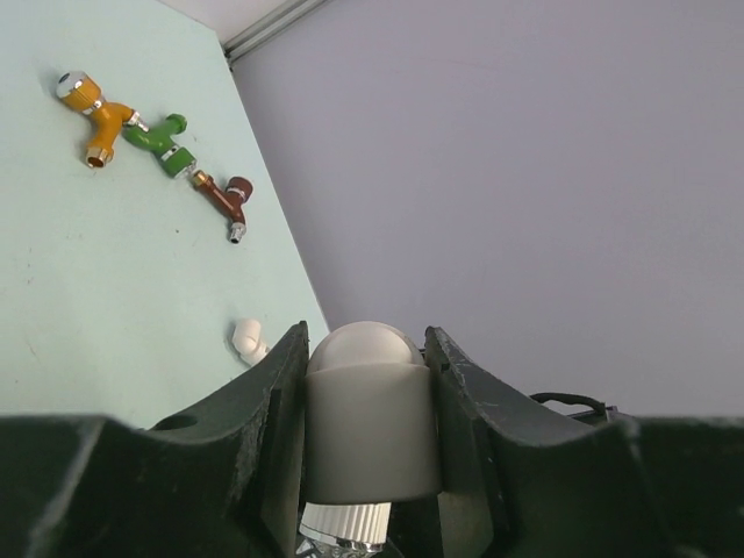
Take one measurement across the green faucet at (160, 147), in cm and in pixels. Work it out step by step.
Actual size ≈ 6.3 cm
Edges: (154, 127), (168, 174)
Size in pixels = √((168 − 154)² + (174 − 127)²) = 49 px
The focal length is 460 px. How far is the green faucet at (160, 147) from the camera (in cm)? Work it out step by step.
Depth = focal length × actual size ÷ size in pixels = 460 × 6.3 ÷ 49 = 59.1 cm
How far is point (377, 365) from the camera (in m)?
0.118
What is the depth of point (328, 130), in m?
0.861
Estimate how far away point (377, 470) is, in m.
0.109
